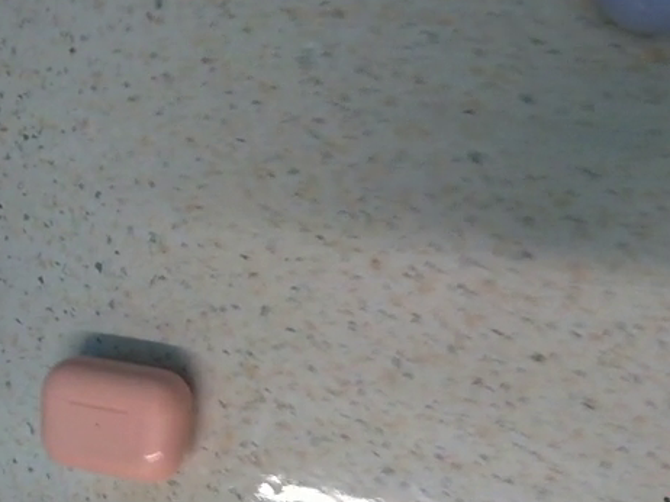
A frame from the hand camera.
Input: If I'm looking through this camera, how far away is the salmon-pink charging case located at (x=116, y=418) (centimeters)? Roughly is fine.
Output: The depth is 21 cm.
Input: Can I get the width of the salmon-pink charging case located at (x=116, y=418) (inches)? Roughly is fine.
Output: roughly 2 in
